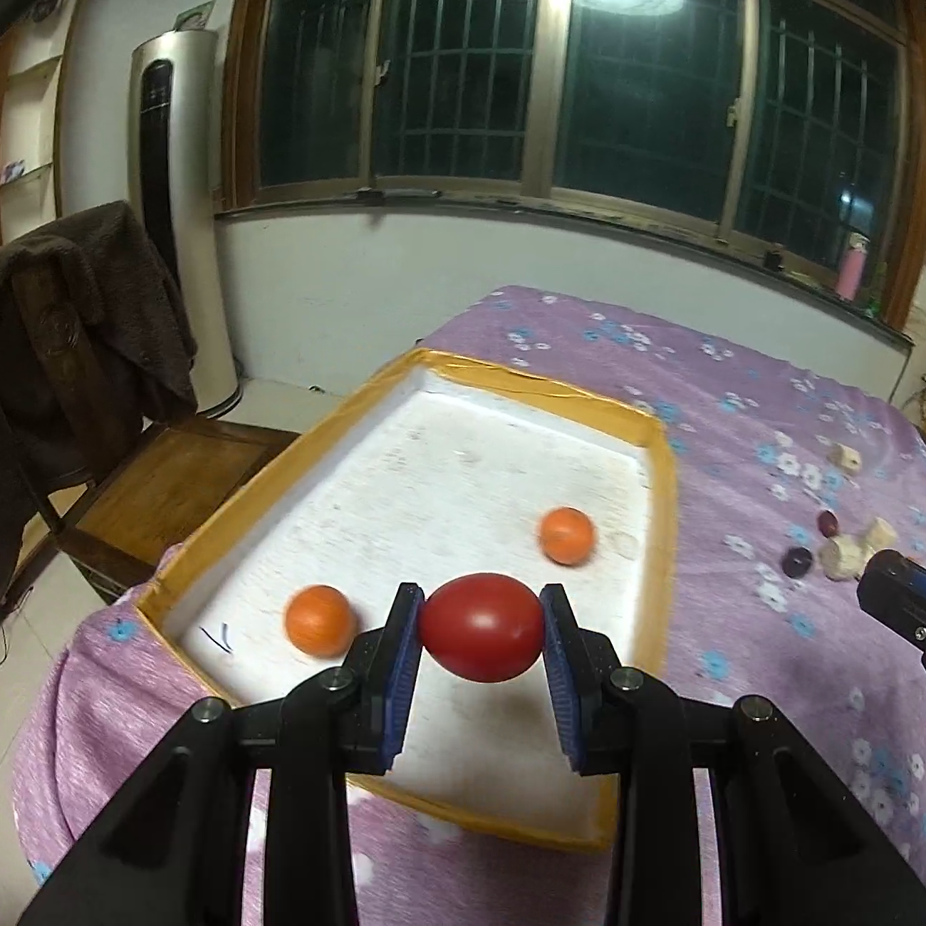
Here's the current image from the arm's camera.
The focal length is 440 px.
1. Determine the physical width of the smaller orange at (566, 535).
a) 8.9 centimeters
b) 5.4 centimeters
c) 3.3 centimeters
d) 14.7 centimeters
c)
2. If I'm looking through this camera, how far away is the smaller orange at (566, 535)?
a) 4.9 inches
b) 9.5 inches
b)
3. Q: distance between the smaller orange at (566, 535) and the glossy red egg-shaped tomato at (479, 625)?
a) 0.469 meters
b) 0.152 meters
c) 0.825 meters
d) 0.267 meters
b)
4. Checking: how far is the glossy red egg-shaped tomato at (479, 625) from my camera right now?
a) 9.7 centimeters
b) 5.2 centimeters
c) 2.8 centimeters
a)
